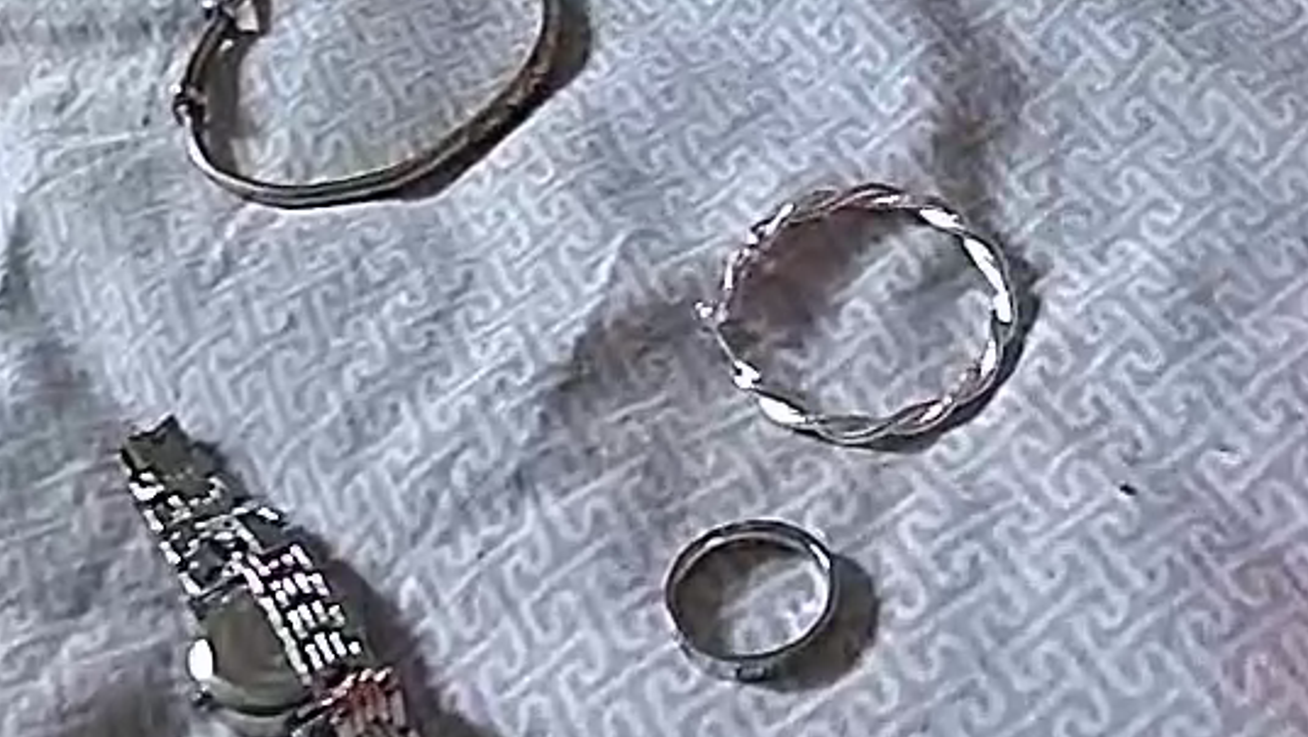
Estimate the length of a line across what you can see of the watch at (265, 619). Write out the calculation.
True size ≈ 2.2 cm
Opposite edges: (189, 666), (334, 579)
Apparent size = √((334 - 189)² + (666 - 579)²) = 169 px
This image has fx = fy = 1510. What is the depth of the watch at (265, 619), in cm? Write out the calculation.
Depth = focal length · true size / apparent size = 1510 · 2.2 / 169 = 19.7 cm
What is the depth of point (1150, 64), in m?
0.21
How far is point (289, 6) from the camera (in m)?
0.26
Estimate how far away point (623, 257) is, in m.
0.21
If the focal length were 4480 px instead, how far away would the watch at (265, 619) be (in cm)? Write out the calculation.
Depth = focal length · true size / apparent size = 4480 · 2.2 / 169 = 58.3 cm
